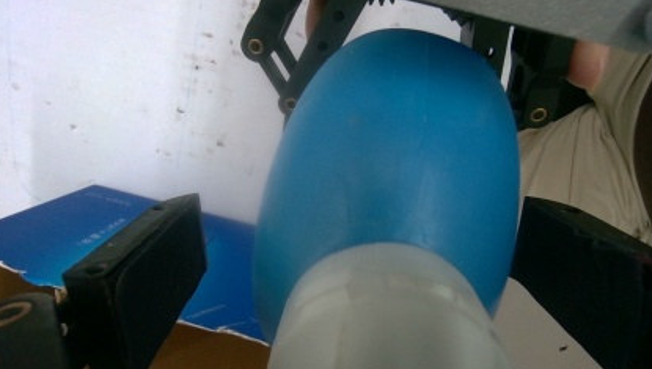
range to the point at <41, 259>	23.7 cm
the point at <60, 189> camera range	37.6 cm
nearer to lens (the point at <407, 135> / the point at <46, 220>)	the point at <407, 135>
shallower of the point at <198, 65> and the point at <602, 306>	the point at <602, 306>
